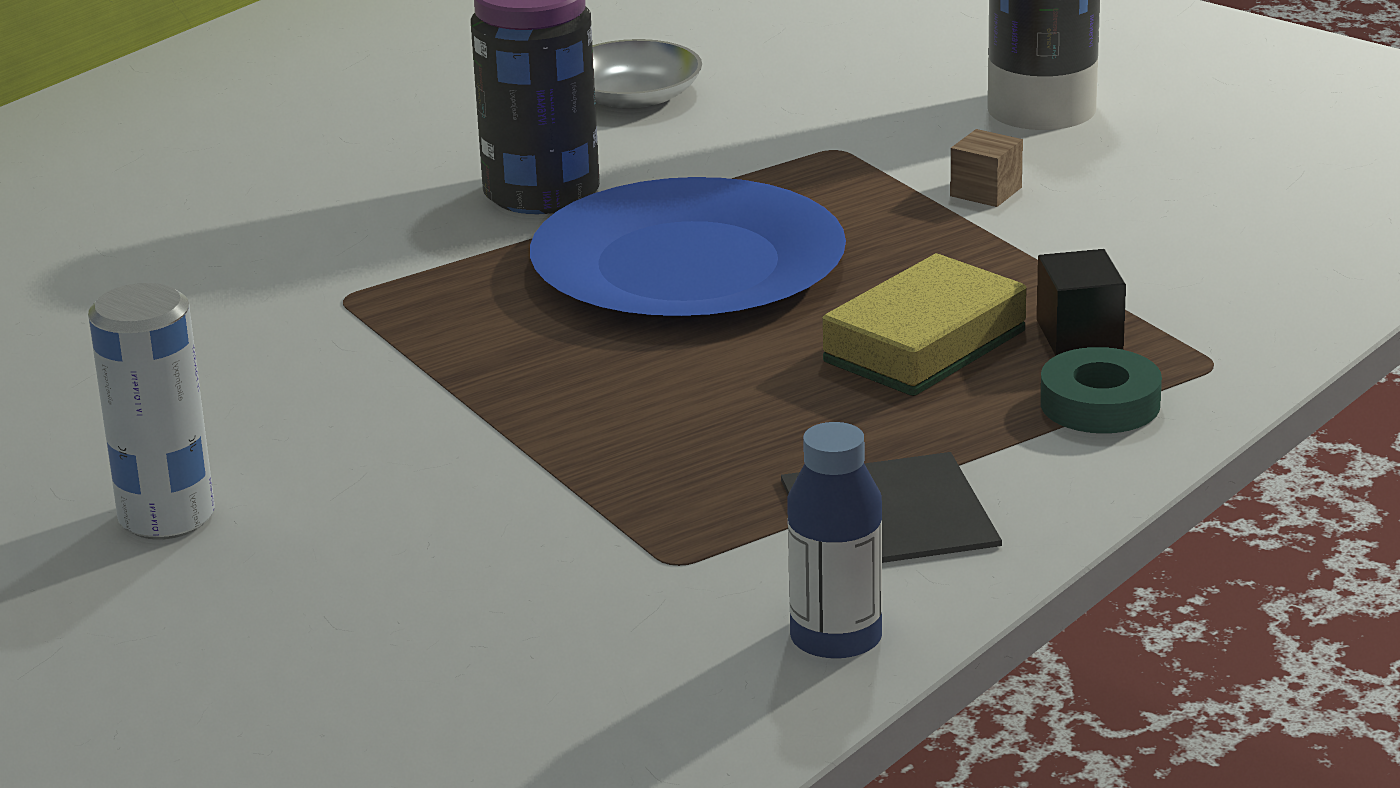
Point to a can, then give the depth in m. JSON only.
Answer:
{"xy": [152, 410], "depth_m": 1.607}

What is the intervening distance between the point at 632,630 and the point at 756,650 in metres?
0.067

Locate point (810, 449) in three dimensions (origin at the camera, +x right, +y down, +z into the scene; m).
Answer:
(0.054, 0.027, 1.485)

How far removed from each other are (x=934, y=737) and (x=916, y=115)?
0.673m

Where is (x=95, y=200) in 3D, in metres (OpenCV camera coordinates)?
(-0.407, -0.130, 2.040)

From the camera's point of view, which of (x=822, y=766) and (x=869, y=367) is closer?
(x=822, y=766)

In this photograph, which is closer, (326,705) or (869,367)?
(326,705)

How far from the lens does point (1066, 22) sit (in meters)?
2.056

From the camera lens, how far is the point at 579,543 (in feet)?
5.355

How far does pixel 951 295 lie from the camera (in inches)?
71.05

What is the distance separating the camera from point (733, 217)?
196.7 centimetres

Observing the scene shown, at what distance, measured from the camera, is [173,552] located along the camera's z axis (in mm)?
1637

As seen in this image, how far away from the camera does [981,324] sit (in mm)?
1790

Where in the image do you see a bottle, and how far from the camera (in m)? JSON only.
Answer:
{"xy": [835, 546], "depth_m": 1.495}

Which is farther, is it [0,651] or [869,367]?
[869,367]

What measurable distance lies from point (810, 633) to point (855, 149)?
62.2 centimetres

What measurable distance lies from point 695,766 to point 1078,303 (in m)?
0.464

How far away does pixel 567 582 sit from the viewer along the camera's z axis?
159.8 centimetres

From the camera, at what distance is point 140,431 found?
161.3 centimetres
